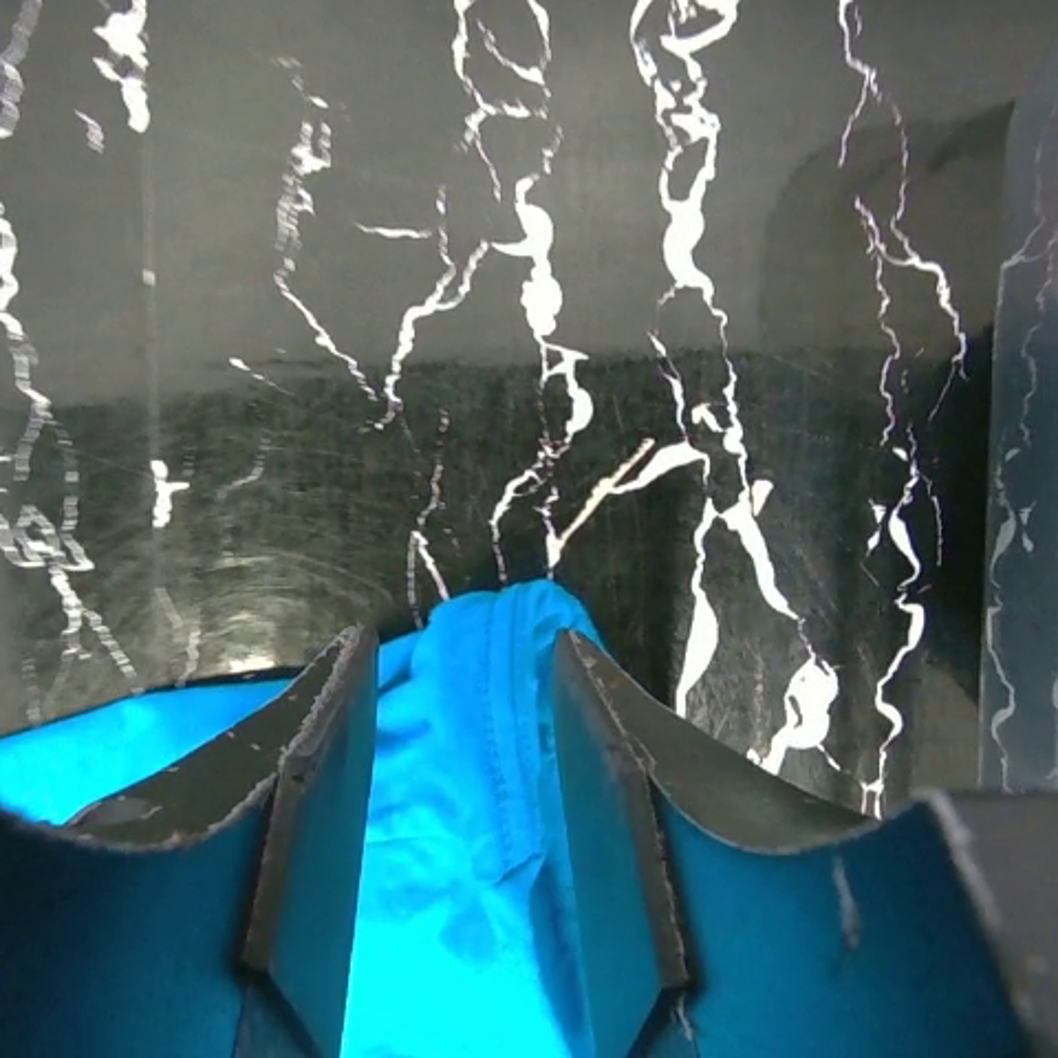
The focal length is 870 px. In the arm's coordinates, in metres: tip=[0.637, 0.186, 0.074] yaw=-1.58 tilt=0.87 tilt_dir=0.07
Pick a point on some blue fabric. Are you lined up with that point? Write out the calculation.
Blue fabric: at (466, 968)
Spot straight below the gripper: (482, 627)
Error right in the image ~ -0.006 m
Error up in the image ~ -0.078 m
Image right, in the arm's axes = (cos(yaw), sin(yaw)) = (cos(-1.58), sin(-1.58)) = (-0.009, -1.000)
Image up, in the arm's axes = (-sin(yaw), cos(yaw)) = (1.000, -0.009)
Move = error right * image right + error up * image up = -0.006 * (-0.009, -1.000) + (-0.078) * (1.000, -0.009) = (-0.078, 0.007) m
New position = tip + move = (0.637, 0.186) + (-0.078, 0.007) = (0.559, 0.193) m
Length of the move = sqrt((-0.078)**2 + 0.007**2) = 0.078 m
Lined up (within 0.02 m)? 0.078 >= 0.02, so no
